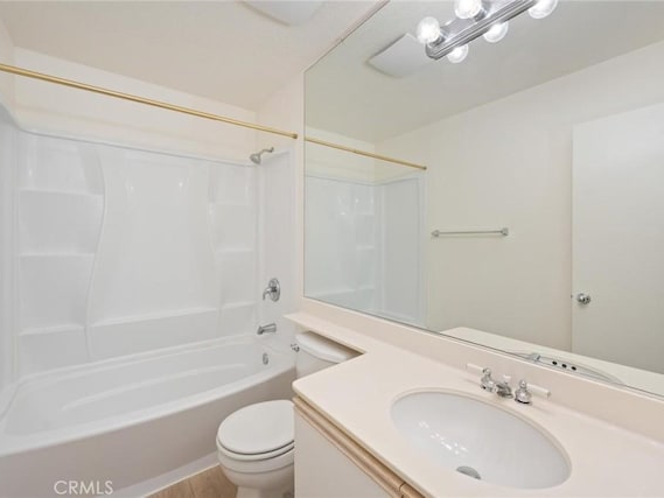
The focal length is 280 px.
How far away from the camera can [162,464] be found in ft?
4.33

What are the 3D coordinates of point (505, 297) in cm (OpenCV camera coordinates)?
(60, 17, 97)

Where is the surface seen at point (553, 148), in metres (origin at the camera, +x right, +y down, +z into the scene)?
(0.68, -0.31, 0.86)

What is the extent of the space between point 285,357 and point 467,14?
6.61 ft

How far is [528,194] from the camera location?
92 centimetres

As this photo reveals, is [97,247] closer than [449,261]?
No

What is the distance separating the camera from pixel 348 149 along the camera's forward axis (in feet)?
5.26

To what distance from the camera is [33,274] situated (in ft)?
5.19

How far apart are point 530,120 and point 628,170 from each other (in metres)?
0.30

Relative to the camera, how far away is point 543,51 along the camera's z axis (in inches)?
35.0

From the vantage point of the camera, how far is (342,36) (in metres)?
1.49

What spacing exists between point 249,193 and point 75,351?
1564 millimetres

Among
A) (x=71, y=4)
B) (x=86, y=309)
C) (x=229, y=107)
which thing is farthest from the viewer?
(x=229, y=107)

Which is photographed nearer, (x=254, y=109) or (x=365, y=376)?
(x=365, y=376)

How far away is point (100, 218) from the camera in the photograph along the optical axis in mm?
1771

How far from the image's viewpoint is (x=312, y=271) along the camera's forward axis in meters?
1.79

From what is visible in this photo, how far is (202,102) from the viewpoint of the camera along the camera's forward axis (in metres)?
2.16

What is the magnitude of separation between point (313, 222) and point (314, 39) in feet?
3.34

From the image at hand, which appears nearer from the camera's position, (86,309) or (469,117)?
(469,117)

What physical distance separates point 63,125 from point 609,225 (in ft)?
8.88

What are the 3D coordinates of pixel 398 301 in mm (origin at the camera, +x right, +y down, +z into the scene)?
(312, 251, 1313)

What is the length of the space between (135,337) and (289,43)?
2103mm

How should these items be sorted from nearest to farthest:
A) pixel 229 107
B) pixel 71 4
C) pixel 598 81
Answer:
pixel 598 81 → pixel 71 4 → pixel 229 107
